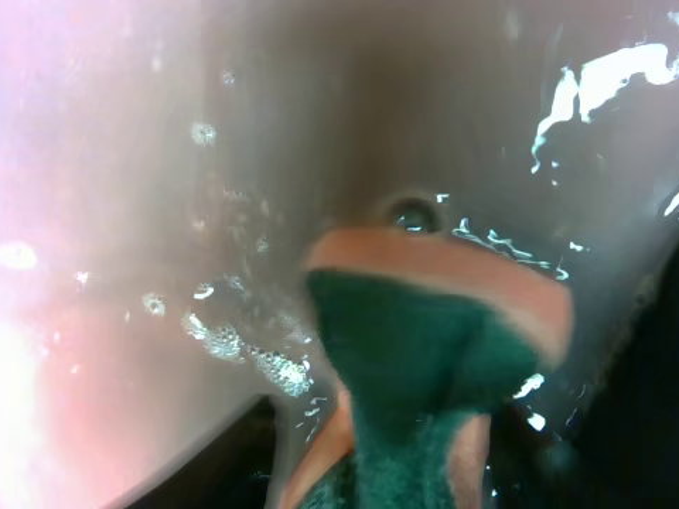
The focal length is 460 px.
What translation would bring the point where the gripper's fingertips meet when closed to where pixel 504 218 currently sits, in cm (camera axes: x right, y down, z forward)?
(2.8, -4.2, 0.2)

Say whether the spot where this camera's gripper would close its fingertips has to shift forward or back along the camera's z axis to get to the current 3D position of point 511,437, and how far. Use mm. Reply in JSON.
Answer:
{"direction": "back", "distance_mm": 23}

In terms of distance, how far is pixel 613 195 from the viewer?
0.295ft

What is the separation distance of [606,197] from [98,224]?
0.396 ft

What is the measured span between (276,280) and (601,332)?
0.078 meters

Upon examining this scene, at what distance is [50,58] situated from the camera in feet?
0.366

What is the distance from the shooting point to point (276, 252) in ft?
0.371

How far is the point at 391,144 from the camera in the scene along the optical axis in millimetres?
98

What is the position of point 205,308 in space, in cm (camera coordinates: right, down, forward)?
(-3.4, 1.4, 12.3)

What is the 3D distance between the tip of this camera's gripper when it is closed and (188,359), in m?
0.061

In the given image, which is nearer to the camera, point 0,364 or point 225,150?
point 225,150

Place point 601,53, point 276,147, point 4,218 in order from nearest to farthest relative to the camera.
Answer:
point 601,53
point 276,147
point 4,218

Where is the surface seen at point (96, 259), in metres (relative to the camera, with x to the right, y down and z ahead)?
(-0.063, 0.001, 0.126)

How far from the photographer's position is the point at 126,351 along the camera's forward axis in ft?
0.440

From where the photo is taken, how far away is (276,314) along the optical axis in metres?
0.118

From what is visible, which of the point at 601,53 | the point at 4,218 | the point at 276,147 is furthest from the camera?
the point at 4,218

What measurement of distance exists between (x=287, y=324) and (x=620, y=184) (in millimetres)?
83

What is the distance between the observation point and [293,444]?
13.0 centimetres

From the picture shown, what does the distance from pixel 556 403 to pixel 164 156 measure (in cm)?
11.1

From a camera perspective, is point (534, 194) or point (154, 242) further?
point (154, 242)

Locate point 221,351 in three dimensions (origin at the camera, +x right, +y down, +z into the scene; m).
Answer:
(-0.031, 0.026, 0.126)

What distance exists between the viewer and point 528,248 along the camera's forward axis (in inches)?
3.84

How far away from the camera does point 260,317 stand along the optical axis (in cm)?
12.0

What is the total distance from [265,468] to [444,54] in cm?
8.6

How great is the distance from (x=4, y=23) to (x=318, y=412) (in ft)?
0.390

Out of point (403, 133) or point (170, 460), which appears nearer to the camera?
point (403, 133)

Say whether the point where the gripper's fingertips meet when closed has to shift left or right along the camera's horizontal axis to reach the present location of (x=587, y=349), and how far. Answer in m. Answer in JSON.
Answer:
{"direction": "right", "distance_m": 0.049}
